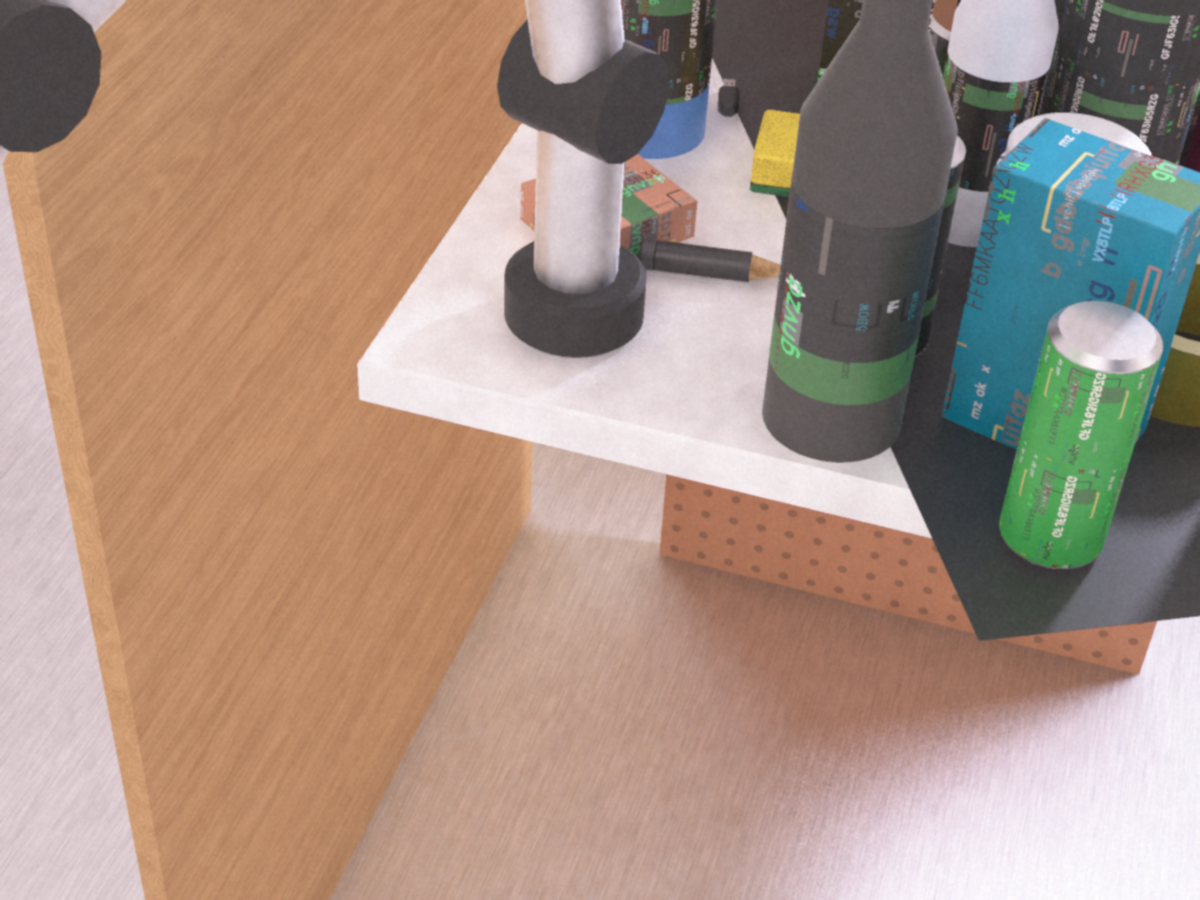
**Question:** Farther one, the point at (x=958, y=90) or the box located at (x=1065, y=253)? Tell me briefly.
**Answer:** Looks like the point at (x=958, y=90).

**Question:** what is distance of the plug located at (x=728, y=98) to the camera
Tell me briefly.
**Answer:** Maybe 50 in.

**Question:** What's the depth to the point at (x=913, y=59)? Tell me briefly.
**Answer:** The point at (x=913, y=59) sits about 34 in away.

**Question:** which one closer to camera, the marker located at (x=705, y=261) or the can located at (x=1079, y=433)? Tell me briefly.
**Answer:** the can

